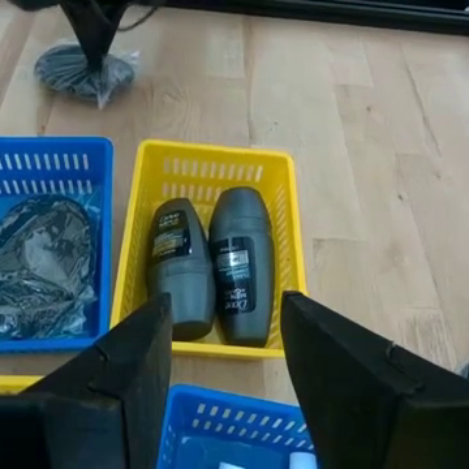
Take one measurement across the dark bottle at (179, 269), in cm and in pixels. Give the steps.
Actual size ≈ 4.2 cm
Opposite edges: (148, 274), (211, 265)
Apparent size = √((211 − 148)² + (274 − 265)²) = 64 px
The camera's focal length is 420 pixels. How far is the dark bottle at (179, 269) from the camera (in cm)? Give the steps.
Depth = focal length × actual size / apparent size = 420 × 4.2 / 64 = 27.6 cm
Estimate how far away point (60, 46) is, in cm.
42.3
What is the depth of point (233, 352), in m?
0.233
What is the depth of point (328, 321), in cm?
8.5
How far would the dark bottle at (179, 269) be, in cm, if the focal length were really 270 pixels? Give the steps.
Depth = focal length × actual size / apparent size = 270 × 4.2 / 64 = 17.7 cm
